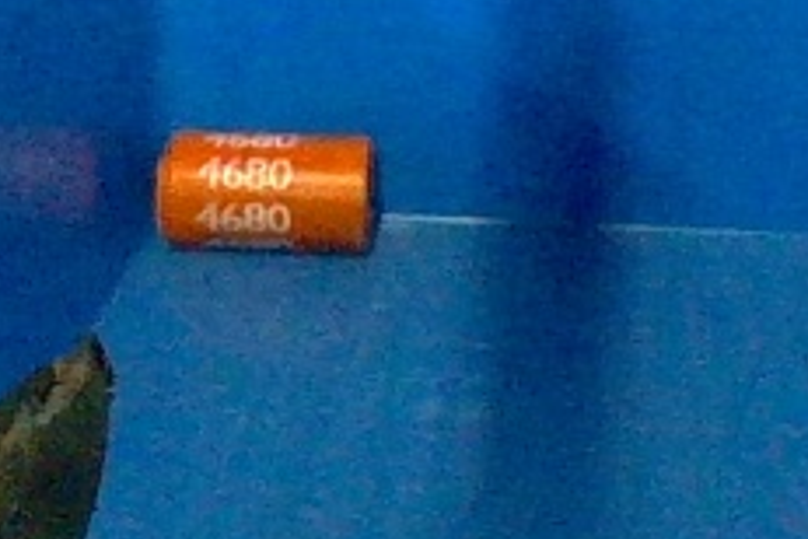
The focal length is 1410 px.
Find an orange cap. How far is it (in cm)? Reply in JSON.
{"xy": [292, 194], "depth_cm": 52.0}
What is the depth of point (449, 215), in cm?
56.2
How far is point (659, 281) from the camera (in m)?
0.526
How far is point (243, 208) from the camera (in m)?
0.520
